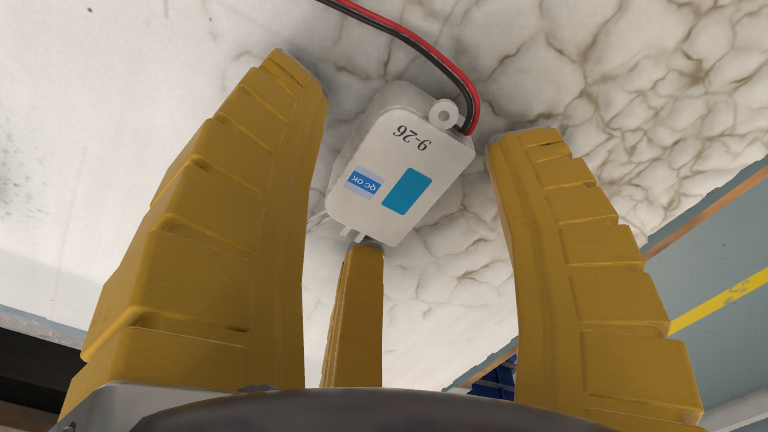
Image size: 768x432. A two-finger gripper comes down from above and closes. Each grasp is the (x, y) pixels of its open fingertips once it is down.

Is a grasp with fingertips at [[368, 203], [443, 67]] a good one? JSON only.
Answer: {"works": false, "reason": "too_narrow"}

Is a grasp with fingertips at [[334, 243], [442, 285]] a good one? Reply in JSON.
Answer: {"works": false, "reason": "misses"}

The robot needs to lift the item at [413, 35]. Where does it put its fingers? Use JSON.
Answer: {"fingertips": [[323, 110], [472, 173]]}

